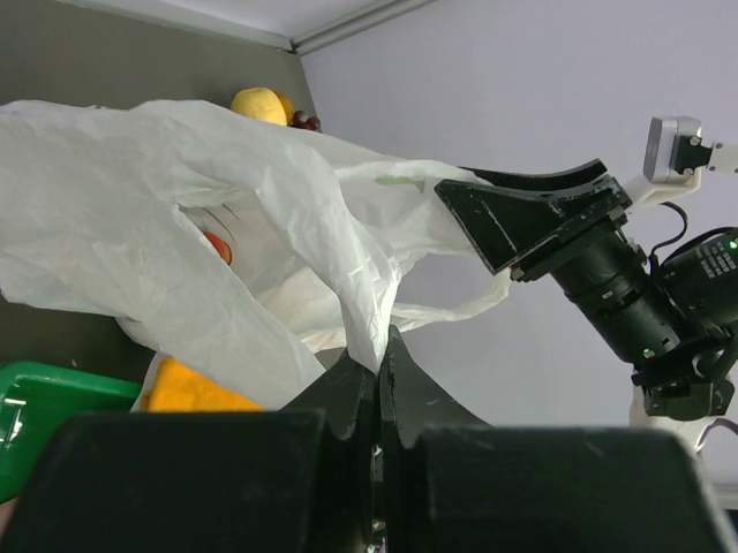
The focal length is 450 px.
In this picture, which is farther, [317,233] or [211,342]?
[211,342]

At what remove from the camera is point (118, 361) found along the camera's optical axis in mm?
399

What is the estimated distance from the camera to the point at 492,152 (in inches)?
31.35

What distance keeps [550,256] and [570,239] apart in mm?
18

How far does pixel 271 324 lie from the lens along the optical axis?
18.2cm

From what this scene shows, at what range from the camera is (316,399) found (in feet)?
0.287

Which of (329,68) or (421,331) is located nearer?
(329,68)

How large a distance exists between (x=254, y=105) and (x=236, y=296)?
1.397 feet

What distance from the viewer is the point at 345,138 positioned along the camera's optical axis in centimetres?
87.3

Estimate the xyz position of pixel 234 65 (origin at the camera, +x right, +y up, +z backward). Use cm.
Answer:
(-19.8, 29.9, -63.0)

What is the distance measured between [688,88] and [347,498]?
2.772 ft

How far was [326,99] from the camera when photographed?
0.862 m

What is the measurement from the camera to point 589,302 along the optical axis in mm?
343

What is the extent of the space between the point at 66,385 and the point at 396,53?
726 millimetres

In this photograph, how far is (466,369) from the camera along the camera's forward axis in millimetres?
947

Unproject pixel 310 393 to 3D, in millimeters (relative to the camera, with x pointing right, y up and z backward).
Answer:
(-13, -24, -91)

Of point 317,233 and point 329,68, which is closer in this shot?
point 317,233
